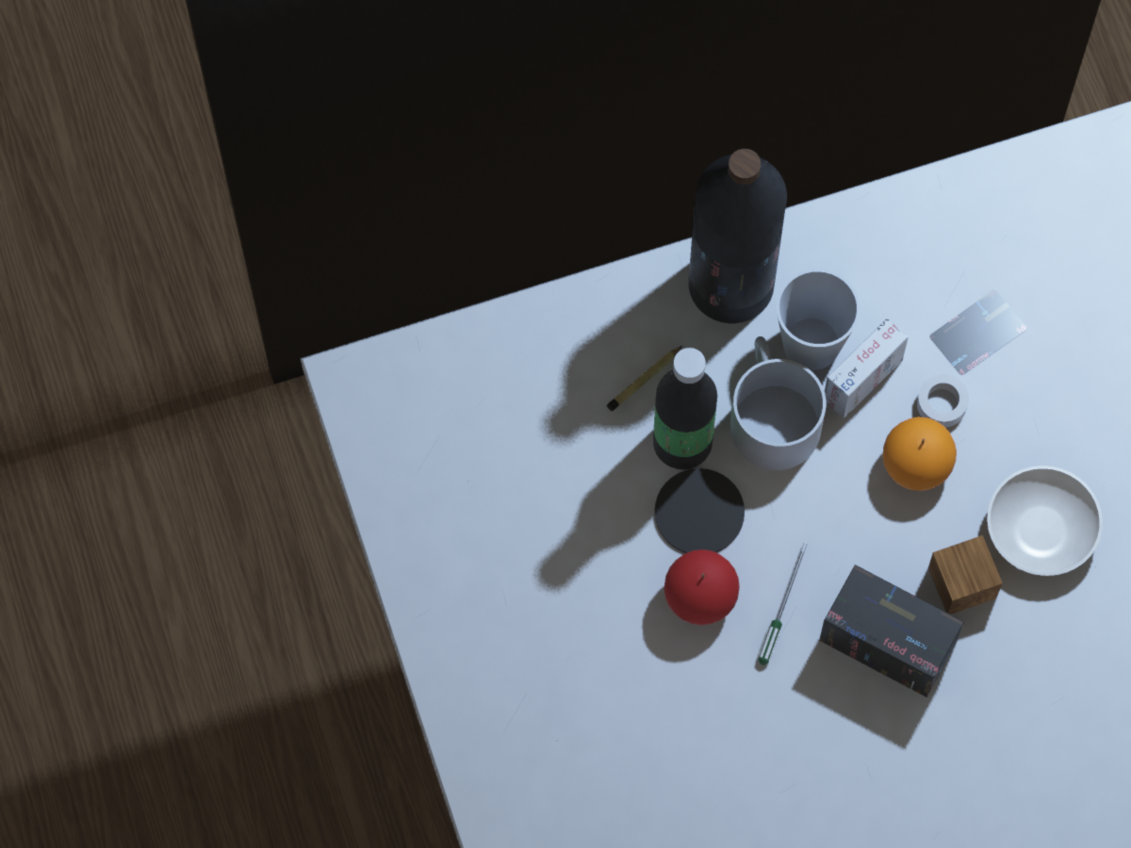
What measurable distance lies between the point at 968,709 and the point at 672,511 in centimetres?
35.3

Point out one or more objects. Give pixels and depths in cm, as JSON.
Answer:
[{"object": "block", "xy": [965, 575], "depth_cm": 361.2}, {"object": "bottle", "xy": [685, 412], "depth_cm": 355.8}]

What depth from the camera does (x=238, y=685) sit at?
4401 mm

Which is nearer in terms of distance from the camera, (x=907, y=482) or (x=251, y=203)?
(x=907, y=482)

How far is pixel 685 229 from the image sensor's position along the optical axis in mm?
4492

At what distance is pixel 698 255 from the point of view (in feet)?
11.932

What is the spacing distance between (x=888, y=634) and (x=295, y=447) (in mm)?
1142

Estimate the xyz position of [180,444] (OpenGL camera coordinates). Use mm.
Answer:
(-470, -25, -4500)

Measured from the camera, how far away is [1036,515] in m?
3.683

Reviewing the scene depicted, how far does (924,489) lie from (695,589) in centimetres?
25.9

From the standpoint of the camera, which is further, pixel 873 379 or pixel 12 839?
pixel 12 839

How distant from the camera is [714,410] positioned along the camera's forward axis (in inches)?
141.27

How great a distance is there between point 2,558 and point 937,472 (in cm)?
132.8

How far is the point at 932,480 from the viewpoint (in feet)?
11.972

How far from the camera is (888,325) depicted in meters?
3.681

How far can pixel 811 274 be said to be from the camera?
366.8 centimetres

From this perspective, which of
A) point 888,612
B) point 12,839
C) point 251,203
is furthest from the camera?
point 12,839

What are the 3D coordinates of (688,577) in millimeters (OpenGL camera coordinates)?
(120, -149, -3597)
